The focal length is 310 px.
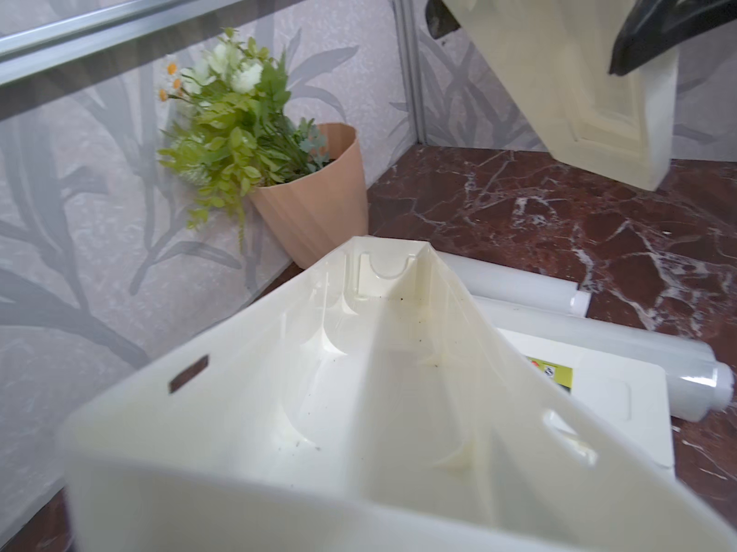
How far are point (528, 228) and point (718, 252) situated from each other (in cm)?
21.7

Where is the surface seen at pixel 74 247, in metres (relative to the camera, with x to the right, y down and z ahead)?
(-0.371, -0.034, 0.375)

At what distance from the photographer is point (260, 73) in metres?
0.34

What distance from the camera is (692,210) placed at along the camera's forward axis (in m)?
0.47

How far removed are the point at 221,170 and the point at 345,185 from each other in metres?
0.17

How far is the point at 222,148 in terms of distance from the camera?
36.2cm

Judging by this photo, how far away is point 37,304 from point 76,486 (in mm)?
442

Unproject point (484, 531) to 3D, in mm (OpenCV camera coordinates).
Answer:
(21, 44, 58)

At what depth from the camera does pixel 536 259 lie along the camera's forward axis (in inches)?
18.56

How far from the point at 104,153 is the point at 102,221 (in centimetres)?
8.1

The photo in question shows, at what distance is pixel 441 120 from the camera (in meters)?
0.84

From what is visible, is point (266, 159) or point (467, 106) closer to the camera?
point (266, 159)

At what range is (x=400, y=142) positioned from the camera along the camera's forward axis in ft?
2.81

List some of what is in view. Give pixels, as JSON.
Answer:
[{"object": "base trough", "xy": [346, 382]}]

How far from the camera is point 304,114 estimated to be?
0.60 meters

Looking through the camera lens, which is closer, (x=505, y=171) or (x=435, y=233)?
(x=435, y=233)

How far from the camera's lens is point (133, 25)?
1.114 feet

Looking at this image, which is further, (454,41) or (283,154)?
(454,41)
